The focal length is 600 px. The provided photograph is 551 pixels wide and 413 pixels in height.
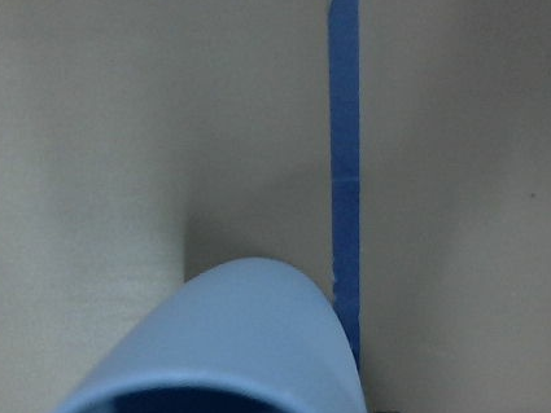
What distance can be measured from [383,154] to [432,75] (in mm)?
30

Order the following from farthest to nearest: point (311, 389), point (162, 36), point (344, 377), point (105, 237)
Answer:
1. point (105, 237)
2. point (162, 36)
3. point (344, 377)
4. point (311, 389)

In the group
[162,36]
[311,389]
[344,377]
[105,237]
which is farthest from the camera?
[105,237]

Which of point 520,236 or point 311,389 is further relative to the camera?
point 520,236

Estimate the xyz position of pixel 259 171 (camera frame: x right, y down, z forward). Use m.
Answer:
(-0.005, -0.012, 0.206)

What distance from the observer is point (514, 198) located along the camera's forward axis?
0.204 m

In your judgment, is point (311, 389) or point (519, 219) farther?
point (519, 219)

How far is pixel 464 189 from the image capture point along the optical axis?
20.4cm

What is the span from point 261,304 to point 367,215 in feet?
0.202

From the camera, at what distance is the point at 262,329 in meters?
0.148

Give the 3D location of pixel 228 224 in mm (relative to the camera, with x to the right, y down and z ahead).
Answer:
(-16, 6, 212)

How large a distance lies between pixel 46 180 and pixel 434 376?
0.158 meters

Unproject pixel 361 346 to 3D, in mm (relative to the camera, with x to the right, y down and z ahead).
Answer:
(32, 53, 223)

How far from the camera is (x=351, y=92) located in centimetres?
19.7

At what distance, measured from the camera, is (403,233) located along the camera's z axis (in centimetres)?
20.9

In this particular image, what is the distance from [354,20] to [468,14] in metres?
0.036

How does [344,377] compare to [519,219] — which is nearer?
[344,377]

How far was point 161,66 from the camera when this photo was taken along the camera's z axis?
0.651 feet

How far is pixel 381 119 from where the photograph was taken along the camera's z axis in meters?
0.199

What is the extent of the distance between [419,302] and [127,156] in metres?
0.115

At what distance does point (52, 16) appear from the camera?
196 mm

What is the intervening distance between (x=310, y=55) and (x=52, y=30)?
0.267 feet

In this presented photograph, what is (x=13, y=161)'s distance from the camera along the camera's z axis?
210mm
